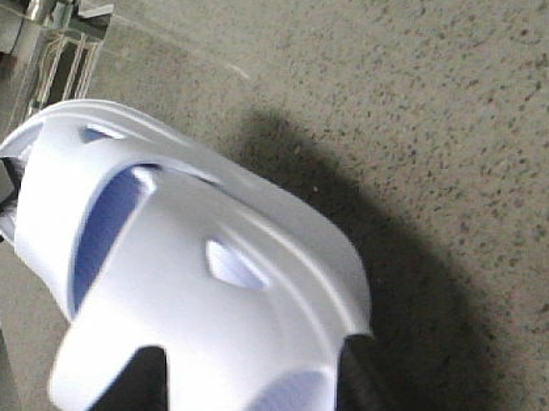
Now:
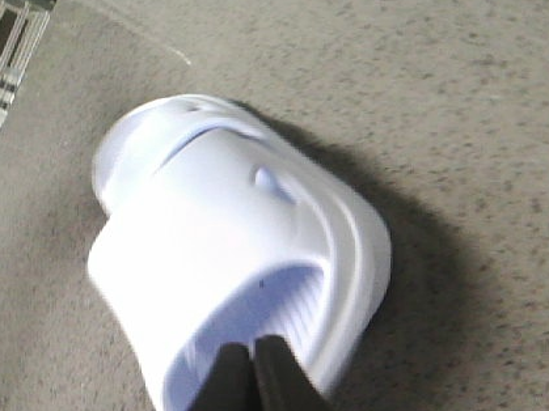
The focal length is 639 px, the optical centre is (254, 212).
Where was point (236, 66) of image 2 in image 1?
[273, 84]
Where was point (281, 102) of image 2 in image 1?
[319, 122]
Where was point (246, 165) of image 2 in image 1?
moved
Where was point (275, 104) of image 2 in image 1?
[314, 124]
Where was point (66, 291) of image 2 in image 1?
hidden
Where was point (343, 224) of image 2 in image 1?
moved
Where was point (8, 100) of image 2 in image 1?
hidden
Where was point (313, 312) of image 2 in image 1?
moved
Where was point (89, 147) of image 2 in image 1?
hidden
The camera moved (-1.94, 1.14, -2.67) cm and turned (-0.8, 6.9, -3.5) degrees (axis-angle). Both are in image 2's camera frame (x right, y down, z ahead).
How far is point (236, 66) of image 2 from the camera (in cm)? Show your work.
Match in image 1: (273, 84)
Lens distortion: small
Without the rotation = (273, 84) rotated by (0.8, -6.9, 3.5) degrees = (204, 73)
Shift in x = 204 - 236 = -32 px
Pixels from centre = 204 - 254 = -50 px
Depth = (focal length * move right - pixels from centre * move ahead) / shift = (639 * (-1.94) - (-50) * (-2.67)) / (-32) = (-1239.66 - 133.5) / (-32) = -1373.16 / (-32) = 42.9 cm
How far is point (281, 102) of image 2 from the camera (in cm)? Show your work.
Match in image 1: (319, 122)
Lens distortion: small
Without the rotation = (319, 122) rotated by (0.8, -6.9, 3.5) degrees = (248, 115)
Shift in x = 248 - 281 = -33 px
Pixels from centre = 248 - 254 = -6 px
Depth = (focal length * move right - pixels from centre * move ahead) / shift = (639 * (-1.94) - (-6) * (-2.67)) / (-33) = (-1239.66 - 16.02) / (-33) = -1255.68 / (-33) = 38.1 cm
